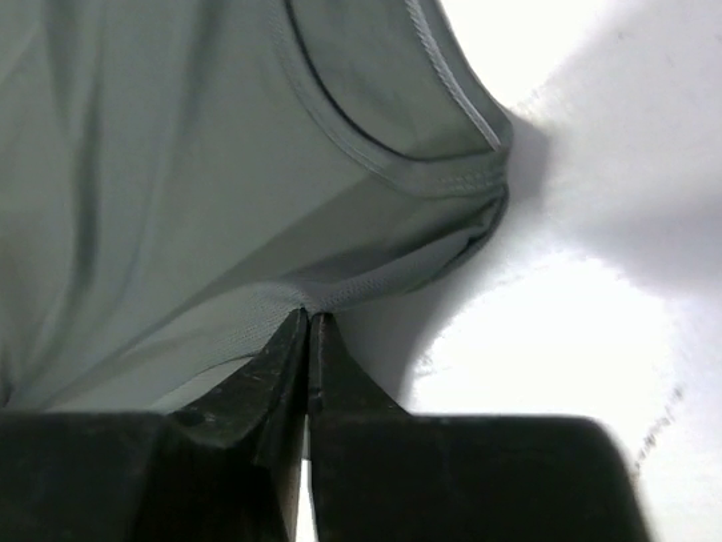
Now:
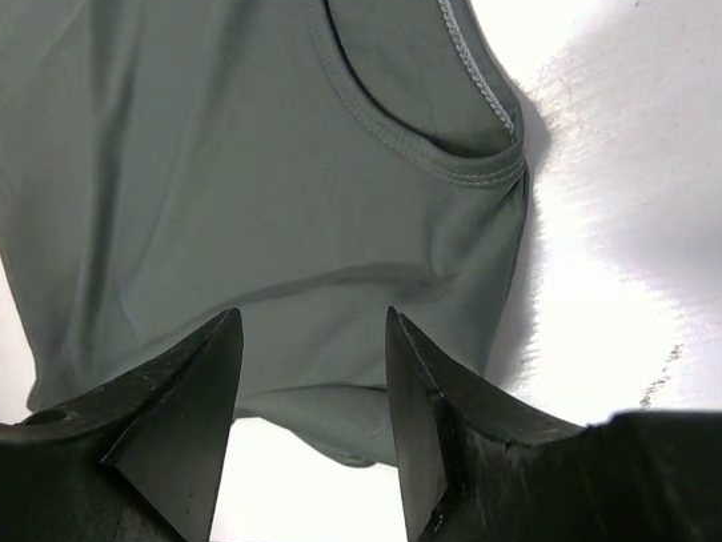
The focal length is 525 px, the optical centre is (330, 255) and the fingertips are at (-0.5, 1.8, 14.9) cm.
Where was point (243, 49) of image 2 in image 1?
[211, 76]
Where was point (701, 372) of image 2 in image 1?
[706, 412]
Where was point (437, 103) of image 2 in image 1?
[420, 125]
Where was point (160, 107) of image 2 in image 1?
[129, 138]
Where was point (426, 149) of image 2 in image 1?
[411, 171]
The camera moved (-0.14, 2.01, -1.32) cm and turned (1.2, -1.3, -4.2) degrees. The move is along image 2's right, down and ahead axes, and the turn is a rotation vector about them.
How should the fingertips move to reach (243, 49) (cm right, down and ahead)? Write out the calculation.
Match in image 1: (211, 76)
Lens distortion: small
Without the rotation = (211, 76) rotated by (-1.2, 1.3, 4.2) degrees = (237, 81)
Disparity in y = 81 - 49 = 32 px
Pixels from centre = 81 - 255 = -174 px
Depth = (focal length * move down - pixels from centre * move ahead) / disparity = (525 * 2.01 - (-174) * (-1.32)) / 32 = (1055.25 - 229.68) / 32 = 825.57 / 32 = 25.8 cm
Right of the camera = (x - centre x) * depth / focal length = (243 - 330) * 25.8 / 525 = -4.3 cm
Down from the camera = (y - centre y) * depth / focal length = (49 - 255) * 25.8 / 525 = -10.1 cm
Offset = (right, down, depth) - fingertips = (-4.3, -10.1, 25.8) - (-0.5, 1.8, 14.9) = (-3.8, -11.9, 10.9) cm
Is that point where the fingertips would close? no
